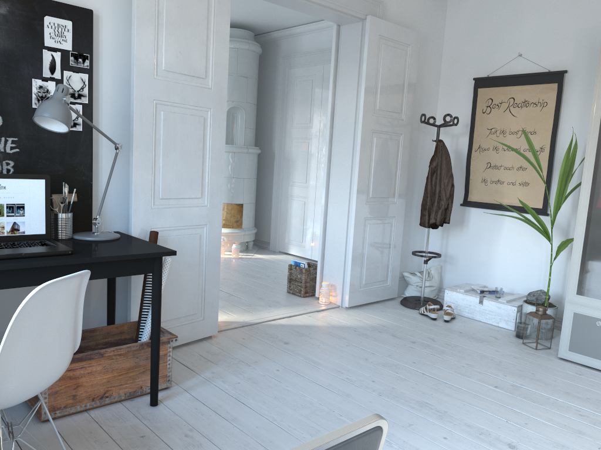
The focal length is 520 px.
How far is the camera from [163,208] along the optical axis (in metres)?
3.01

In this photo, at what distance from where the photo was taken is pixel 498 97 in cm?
442

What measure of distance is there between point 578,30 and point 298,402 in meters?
3.49

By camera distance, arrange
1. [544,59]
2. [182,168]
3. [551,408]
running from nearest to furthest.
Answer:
[551,408] < [182,168] < [544,59]

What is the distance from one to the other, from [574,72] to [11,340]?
4165 mm

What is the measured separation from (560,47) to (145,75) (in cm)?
319

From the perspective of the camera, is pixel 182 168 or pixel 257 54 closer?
pixel 182 168

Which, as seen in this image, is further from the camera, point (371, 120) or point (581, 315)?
point (371, 120)

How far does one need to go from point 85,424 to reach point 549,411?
7.44 ft

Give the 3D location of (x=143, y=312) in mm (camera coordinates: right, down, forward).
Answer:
(-837, 414, 2773)

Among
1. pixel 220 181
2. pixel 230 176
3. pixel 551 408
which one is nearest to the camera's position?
pixel 551 408

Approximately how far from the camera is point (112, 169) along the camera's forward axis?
2.71m

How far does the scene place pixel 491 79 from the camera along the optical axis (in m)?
4.46

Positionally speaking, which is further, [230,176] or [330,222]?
[230,176]

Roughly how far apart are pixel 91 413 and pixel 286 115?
4.85 meters

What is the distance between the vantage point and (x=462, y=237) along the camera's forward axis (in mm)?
4782

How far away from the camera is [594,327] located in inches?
130

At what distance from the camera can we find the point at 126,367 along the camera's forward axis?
8.20ft

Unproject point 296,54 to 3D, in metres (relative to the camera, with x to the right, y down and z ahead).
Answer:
(-0.05, -2.21, 6.36)

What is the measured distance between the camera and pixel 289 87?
6.51 meters

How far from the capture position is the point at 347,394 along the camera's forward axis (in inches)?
108

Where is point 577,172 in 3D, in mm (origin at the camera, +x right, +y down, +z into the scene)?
(2141, -479, 4018)

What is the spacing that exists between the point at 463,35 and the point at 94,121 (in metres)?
3.39
